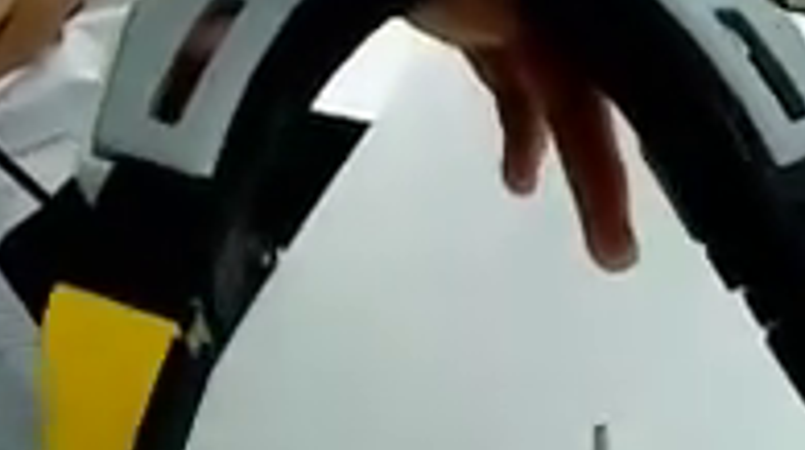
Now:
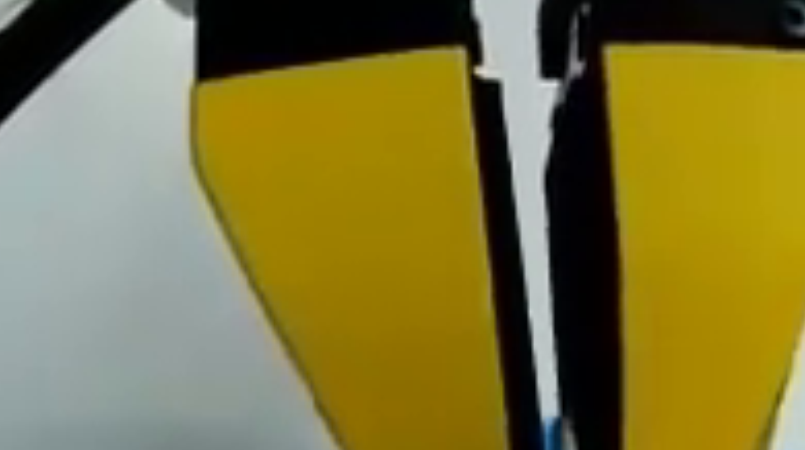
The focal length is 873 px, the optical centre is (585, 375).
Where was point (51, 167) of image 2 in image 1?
[310, 379]
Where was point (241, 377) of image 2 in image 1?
out of view
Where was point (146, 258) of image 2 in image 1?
out of view
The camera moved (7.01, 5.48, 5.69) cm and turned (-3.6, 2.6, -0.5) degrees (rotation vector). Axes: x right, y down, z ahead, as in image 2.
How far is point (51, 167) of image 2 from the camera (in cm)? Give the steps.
Match in image 1: (310, 379)
Lens distortion: too large to triangulate
Estimated depth ≈ 26.5 cm
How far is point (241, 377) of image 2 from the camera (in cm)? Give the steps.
Match in image 1: out of view, so can't triangulate
Estimated depth ≈ 21.5 cm
